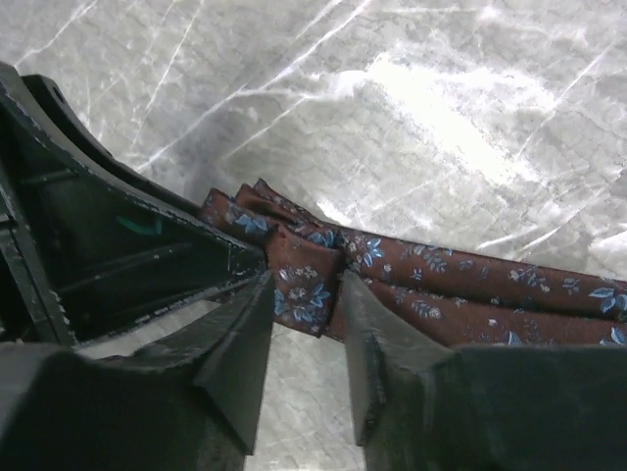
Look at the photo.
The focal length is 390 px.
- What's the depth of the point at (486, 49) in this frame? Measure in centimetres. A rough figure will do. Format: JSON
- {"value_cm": 16}
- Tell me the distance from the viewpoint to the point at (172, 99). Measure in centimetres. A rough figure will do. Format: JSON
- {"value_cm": 24}
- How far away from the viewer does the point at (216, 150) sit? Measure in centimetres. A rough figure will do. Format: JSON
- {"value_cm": 22}
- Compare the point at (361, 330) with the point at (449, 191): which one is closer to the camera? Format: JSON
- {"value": "point at (361, 330)"}
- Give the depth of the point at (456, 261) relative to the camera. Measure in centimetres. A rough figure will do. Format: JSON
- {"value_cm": 16}
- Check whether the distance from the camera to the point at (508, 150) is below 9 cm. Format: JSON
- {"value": false}
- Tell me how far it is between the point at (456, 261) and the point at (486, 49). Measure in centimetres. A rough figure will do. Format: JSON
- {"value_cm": 9}
